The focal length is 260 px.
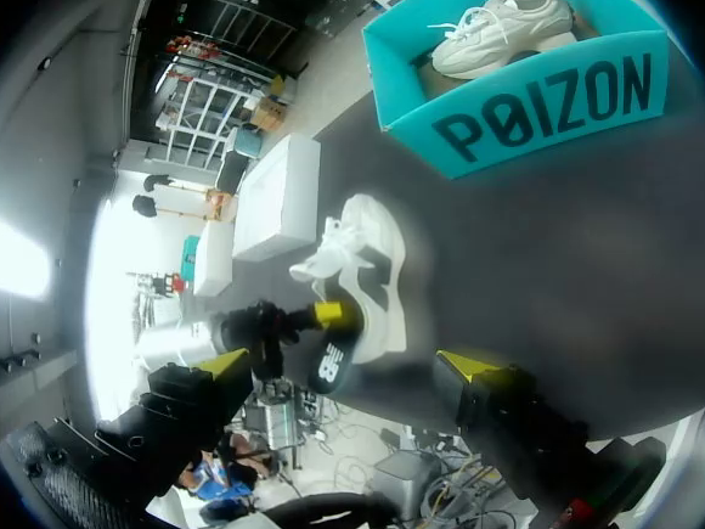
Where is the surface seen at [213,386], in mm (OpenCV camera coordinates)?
(-54, 47, 81)

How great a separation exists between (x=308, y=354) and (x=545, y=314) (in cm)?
51.4

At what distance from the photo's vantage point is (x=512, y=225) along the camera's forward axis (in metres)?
0.288

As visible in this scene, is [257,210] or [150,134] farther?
[150,134]

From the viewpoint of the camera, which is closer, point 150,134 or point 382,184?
point 382,184

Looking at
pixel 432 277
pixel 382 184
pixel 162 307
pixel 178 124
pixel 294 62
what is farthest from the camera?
pixel 162 307

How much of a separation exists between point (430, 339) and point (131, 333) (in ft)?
5.583

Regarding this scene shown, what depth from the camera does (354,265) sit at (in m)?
0.377

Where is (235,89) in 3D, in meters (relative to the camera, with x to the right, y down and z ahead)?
(-1.483, -2.230, 2.461)

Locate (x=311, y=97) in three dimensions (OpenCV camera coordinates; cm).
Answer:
(-44.4, -185.6, 240.5)

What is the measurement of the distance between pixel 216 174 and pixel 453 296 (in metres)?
5.246

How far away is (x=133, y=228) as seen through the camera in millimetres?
3205

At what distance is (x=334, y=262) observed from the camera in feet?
1.213

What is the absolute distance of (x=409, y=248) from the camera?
0.413 m

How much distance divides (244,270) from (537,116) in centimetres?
104.4

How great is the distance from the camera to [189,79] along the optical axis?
2.013 metres

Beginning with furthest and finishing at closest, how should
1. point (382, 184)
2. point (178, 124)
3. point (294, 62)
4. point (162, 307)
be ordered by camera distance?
point (162, 307)
point (294, 62)
point (178, 124)
point (382, 184)

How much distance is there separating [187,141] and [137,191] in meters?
1.337

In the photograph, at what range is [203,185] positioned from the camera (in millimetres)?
4144

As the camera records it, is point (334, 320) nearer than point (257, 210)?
Yes

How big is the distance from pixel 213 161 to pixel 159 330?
199.86 inches

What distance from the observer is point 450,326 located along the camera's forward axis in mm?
343

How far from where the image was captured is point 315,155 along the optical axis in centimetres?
64.2
